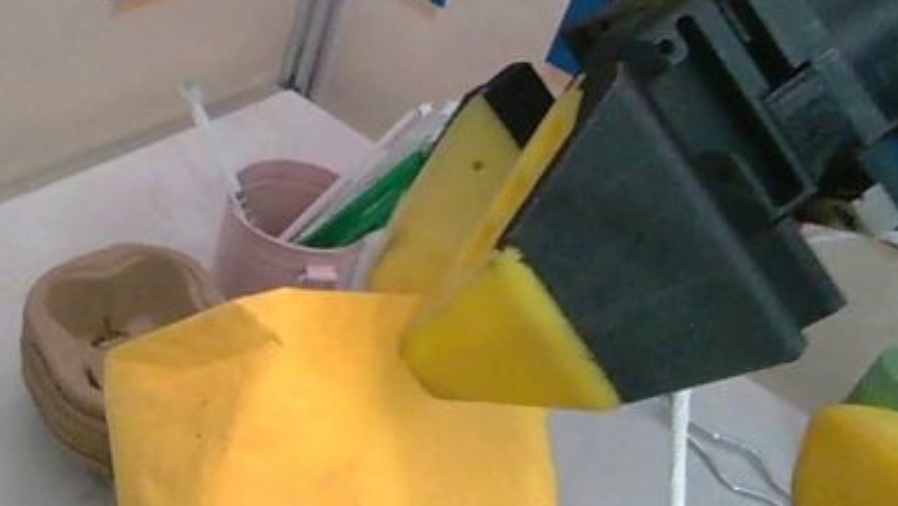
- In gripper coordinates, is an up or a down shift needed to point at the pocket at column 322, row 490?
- Down.
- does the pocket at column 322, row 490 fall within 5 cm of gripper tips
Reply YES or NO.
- NO.
